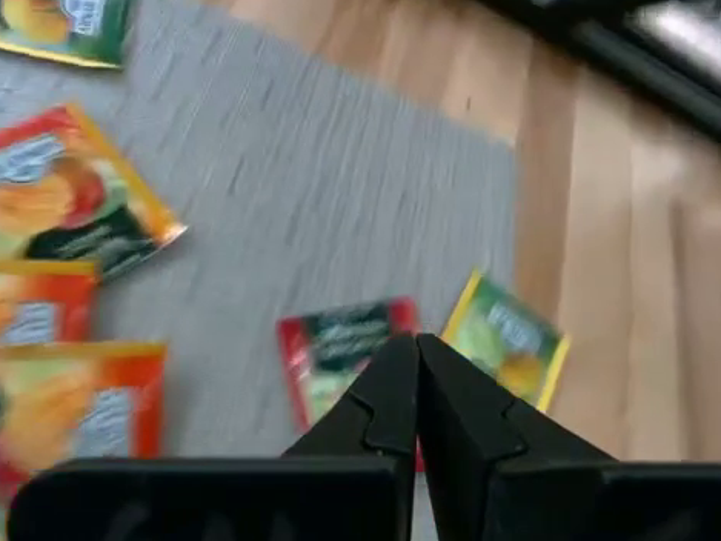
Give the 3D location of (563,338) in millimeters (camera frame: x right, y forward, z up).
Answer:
(108, 261, -36)

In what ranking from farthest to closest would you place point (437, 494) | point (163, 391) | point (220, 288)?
point (220, 288), point (163, 391), point (437, 494)

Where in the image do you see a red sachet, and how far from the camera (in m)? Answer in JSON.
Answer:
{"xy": [335, 349], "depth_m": 0.217}

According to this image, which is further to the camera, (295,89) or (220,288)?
(295,89)

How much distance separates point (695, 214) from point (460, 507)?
14.41 inches

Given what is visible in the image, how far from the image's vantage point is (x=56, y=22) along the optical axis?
9.34 inches

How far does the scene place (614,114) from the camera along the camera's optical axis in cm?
36.5

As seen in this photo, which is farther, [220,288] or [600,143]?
[600,143]

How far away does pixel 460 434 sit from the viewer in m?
0.07

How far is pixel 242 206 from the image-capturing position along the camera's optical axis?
23.1 centimetres

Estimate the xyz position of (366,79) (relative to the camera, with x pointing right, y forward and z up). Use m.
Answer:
(0.004, 0.292, 0.112)

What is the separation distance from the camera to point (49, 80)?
0.23 metres

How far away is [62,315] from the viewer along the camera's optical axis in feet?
0.60

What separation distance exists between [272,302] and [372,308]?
0.151ft

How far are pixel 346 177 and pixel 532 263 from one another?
114mm

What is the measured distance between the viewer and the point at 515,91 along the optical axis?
336mm

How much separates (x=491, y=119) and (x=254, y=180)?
16.3cm

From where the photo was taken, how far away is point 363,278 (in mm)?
236
